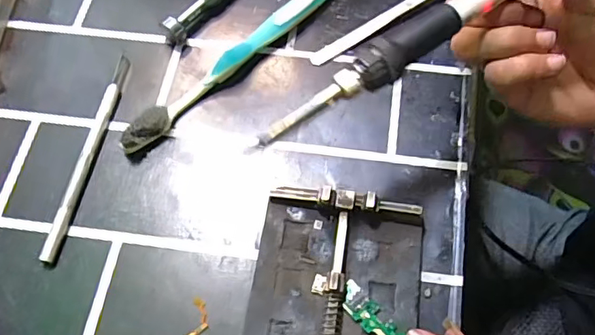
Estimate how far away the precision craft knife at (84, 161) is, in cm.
32.1
